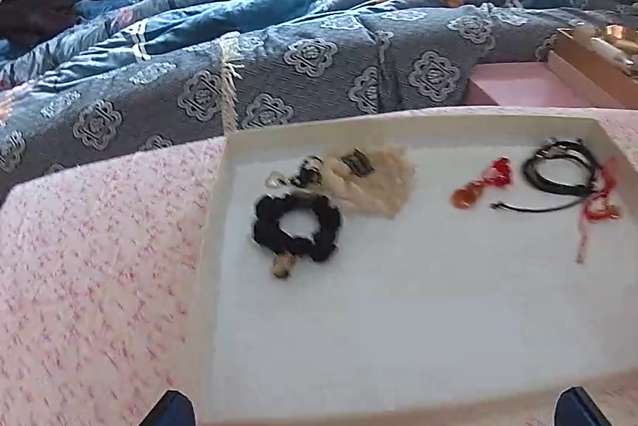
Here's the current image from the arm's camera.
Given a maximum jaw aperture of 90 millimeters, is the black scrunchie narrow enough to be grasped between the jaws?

yes

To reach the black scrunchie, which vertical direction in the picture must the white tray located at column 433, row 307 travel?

up

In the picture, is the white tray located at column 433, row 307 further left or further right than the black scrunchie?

right

